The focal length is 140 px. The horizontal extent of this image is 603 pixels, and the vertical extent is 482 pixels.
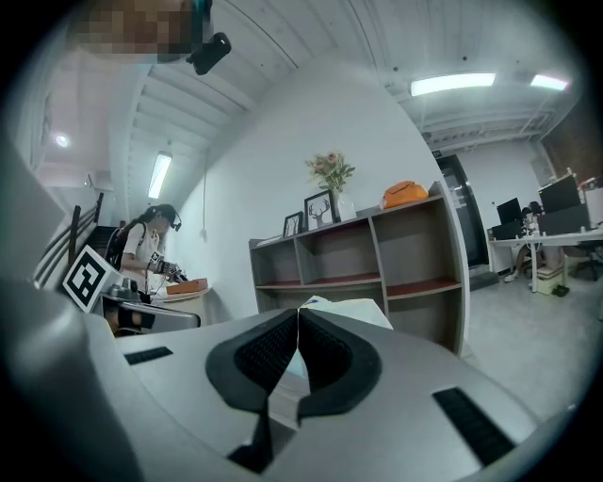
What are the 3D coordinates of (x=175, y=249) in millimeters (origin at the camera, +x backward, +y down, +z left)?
(-2435, 200, 2645)

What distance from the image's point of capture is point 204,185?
5.337 ft

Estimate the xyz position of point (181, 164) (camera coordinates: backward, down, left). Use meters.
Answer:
(-1.864, -1.307, 2.073)

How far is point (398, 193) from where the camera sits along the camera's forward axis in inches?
16.47

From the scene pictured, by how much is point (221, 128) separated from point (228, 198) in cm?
124.5

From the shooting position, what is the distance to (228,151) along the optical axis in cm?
133.9

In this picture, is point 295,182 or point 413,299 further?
point 295,182

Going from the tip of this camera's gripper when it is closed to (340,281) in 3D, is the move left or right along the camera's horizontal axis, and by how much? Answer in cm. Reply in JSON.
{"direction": "right", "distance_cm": 15.8}

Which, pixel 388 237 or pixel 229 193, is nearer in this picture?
pixel 388 237

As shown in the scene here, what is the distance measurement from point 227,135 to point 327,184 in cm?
173.1

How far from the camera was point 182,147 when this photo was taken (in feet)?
5.10

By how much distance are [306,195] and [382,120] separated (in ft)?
1.84

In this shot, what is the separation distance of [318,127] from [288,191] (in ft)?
1.44

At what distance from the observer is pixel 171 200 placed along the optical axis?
2599 millimetres

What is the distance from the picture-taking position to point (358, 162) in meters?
0.60

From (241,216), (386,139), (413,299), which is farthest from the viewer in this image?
(241,216)

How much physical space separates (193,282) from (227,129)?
1852mm

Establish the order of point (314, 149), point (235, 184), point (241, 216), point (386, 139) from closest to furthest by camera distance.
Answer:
point (386, 139)
point (314, 149)
point (241, 216)
point (235, 184)

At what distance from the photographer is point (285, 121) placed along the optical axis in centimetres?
88.6

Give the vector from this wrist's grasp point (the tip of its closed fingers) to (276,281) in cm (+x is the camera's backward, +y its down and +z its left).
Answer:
(-69.8, 19.5, 13.6)

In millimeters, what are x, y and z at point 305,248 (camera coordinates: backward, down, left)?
(-656, 40, -22)

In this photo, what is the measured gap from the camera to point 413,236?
0.46 meters

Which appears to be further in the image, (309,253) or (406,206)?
(309,253)

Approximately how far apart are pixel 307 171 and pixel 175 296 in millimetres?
1116

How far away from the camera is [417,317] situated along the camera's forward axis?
430 millimetres

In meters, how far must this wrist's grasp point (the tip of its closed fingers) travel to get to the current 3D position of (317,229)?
0.46

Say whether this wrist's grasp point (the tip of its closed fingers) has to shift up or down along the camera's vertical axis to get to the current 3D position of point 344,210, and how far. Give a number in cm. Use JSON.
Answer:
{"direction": "up", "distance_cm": 16.9}
